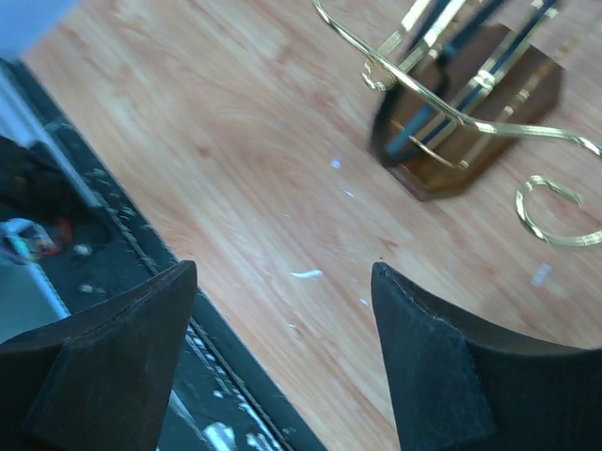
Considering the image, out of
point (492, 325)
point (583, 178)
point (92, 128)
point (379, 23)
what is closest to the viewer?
point (492, 325)

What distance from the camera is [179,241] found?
1.521 ft

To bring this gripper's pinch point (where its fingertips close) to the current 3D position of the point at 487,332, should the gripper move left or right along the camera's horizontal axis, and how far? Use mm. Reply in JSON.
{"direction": "right", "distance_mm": 47}

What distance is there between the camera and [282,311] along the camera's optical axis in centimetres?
42.5

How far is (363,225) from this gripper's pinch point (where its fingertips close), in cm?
28.7

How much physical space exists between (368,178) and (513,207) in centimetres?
16.0

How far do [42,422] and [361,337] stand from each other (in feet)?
1.22

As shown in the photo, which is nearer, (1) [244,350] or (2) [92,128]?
(1) [244,350]

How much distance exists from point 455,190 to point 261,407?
325 mm

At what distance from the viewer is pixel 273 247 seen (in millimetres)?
439

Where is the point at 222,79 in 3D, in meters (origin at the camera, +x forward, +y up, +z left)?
(0.491, 0.194, 0.102)

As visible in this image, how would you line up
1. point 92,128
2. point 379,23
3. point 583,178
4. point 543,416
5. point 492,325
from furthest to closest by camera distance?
point 92,128 > point 379,23 > point 583,178 > point 492,325 > point 543,416

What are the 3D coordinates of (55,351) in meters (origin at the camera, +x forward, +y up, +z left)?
(0.063, -0.023, 0.043)

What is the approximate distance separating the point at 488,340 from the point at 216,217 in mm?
414

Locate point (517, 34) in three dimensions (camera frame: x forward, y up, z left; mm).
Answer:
(359, 188, -218)

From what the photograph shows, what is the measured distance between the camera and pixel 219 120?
48.1cm

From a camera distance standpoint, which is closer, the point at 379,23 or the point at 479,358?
the point at 479,358

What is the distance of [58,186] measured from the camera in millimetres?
475

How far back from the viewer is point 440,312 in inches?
3.63

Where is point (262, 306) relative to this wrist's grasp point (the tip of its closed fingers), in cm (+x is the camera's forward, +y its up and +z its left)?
(28.1, -7.9, 3.5)

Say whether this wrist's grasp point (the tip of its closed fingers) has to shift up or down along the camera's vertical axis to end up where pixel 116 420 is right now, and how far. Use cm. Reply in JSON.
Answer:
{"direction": "down", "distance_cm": 2.7}

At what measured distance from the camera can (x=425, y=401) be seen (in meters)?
0.09

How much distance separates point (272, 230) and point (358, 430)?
240 millimetres

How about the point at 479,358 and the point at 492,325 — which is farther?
the point at 492,325

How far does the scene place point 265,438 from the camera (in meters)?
0.41

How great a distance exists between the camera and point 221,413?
0.42 meters

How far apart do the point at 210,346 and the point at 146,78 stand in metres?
0.38
